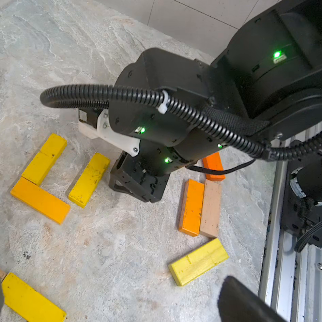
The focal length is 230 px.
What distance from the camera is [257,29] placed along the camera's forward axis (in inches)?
7.60

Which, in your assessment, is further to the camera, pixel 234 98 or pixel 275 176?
pixel 275 176

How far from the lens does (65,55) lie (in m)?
0.470

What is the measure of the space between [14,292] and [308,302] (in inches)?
16.54

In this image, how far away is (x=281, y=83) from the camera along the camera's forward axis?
0.173 meters

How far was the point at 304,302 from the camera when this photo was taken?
1.310ft

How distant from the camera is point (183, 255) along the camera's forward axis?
1.208 ft

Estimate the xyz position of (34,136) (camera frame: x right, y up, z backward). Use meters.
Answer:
(-0.223, 0.041, -0.365)

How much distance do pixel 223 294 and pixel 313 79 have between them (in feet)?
0.457

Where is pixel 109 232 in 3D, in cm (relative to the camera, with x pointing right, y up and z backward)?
(-8.1, -10.2, -34.1)

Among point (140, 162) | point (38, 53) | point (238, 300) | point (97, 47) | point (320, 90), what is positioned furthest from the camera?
point (97, 47)

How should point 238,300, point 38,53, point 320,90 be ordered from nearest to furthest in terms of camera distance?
1. point 238,300
2. point 320,90
3. point 38,53

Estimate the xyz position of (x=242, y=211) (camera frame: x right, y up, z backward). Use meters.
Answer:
(0.133, -0.082, -0.441)

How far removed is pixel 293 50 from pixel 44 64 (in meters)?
0.444

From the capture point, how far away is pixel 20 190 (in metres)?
0.308

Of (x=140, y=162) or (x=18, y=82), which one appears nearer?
(x=140, y=162)

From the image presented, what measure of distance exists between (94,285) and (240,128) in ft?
0.864

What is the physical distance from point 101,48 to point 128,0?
226 millimetres

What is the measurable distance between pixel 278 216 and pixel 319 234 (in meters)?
0.065

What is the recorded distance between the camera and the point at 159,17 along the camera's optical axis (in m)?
0.654

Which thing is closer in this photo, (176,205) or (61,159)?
(61,159)

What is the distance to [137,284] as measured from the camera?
326mm

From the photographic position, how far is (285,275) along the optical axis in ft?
1.338
